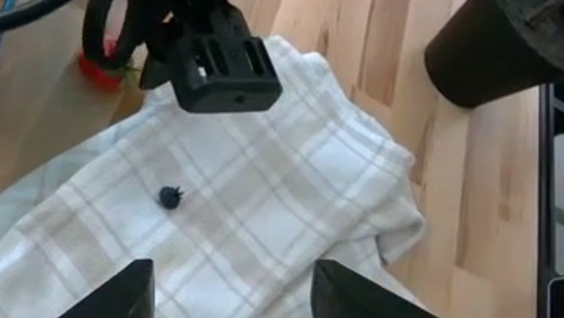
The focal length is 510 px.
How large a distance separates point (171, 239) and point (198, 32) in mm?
129

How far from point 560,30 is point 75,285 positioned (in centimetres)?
48.4

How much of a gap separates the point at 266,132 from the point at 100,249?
0.521 feet

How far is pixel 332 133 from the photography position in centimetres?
42.3

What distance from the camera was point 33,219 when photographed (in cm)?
27.0

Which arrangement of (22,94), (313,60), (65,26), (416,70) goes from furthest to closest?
(416,70) → (313,60) → (65,26) → (22,94)

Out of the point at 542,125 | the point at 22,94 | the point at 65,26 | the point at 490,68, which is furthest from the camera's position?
the point at 542,125

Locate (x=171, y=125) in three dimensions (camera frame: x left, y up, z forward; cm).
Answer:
(7.5, 2.2, 33.9)

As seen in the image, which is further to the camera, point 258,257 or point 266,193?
point 266,193

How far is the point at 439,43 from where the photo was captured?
1.761 feet

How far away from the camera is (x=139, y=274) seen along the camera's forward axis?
0.092 metres

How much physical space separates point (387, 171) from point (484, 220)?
14.3 centimetres

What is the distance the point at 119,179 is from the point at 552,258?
0.422 m

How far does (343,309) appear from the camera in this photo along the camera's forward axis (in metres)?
0.090

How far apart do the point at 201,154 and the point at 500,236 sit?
12.06 inches

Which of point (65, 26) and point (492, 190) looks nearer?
point (65, 26)

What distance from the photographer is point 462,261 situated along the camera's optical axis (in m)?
0.466

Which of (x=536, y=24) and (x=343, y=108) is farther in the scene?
(x=536, y=24)

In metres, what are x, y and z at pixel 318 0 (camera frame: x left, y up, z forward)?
(-0.032, 0.149, 0.511)

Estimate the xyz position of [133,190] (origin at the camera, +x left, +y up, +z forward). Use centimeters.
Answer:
(9.2, -2.0, 30.8)

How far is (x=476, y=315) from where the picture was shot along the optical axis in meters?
0.449

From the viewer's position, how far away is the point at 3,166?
0.298 metres

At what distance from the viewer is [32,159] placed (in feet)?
1.016
